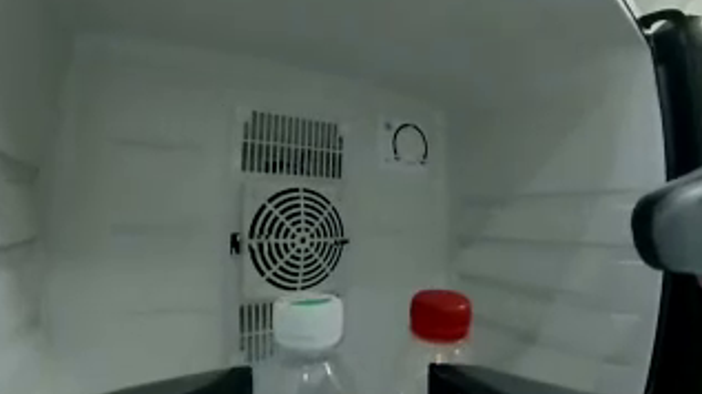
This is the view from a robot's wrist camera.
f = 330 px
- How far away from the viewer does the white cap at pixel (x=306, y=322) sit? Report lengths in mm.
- 139 mm.
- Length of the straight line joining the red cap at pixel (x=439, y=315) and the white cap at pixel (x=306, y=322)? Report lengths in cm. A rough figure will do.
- 7 cm.
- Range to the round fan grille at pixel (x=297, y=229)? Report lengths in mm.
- 254 mm.
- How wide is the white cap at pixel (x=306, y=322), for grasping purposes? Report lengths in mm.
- 30 mm.
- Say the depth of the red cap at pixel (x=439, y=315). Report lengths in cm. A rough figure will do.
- 16 cm.
